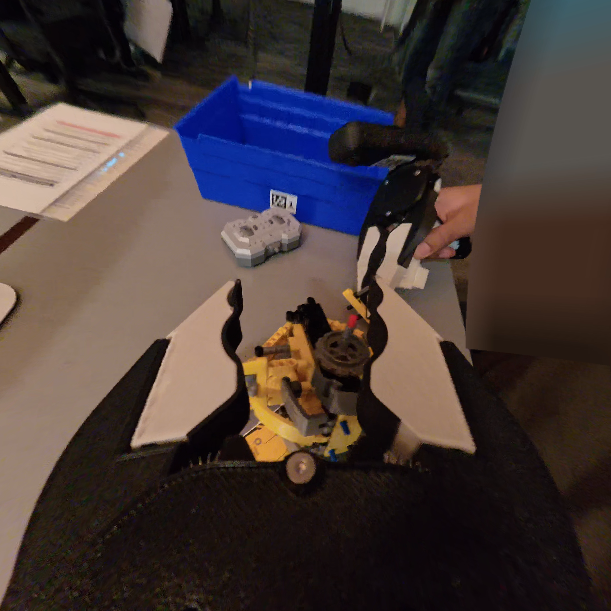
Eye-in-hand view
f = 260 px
**Could you check if the point at x=601, y=468 is closer to the camera than 3.2 in? Return a boolean.**
false

**Does the point at x=203, y=83 appear closer to the camera than the point at x=449, y=216 in this picture? Return a boolean.**
false

**Along the camera's depth axis, how much farther is the point at x=71, y=231 than the point at x=381, y=230? [inches] Roughly is fine.**
2

**Give me the direct distance from the point at x=449, y=216 to the point at x=71, y=231. [inches] Roughly is fine.**
18

